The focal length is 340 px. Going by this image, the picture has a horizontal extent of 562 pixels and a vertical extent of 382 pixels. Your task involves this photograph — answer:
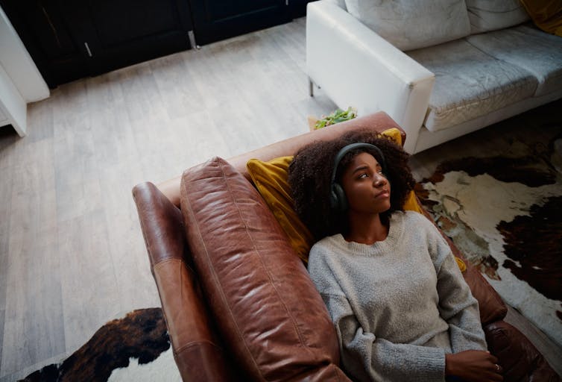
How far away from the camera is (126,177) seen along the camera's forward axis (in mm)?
2223

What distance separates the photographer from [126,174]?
2.25 meters

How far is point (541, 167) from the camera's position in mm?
2100

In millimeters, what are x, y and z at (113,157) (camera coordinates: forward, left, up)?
(2357, 1151, 228)

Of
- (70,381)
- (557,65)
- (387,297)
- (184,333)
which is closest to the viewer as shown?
(184,333)

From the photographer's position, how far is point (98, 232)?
6.37 ft

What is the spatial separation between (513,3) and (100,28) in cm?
316

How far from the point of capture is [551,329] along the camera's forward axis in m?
1.44

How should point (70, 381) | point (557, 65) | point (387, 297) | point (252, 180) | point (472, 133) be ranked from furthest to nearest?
1. point (472, 133)
2. point (557, 65)
3. point (70, 381)
4. point (252, 180)
5. point (387, 297)

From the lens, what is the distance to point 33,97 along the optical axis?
9.22 ft

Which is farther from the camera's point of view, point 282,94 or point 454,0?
point 282,94

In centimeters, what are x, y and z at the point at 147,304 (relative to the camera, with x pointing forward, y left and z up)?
(164, 64, -54)

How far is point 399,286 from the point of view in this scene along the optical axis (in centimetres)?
98

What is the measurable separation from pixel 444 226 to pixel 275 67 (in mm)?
1988

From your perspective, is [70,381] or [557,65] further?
[557,65]

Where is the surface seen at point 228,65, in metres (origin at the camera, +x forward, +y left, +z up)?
(3.10, 0.47, 1.13)

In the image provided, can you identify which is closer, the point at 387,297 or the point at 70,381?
the point at 387,297

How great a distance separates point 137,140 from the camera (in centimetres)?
246

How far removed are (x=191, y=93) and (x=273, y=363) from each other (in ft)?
8.27

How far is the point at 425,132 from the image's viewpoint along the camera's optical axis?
6.42 ft

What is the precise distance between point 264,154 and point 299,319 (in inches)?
26.9

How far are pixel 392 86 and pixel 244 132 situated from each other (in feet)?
3.65

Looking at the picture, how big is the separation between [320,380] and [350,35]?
1.77m
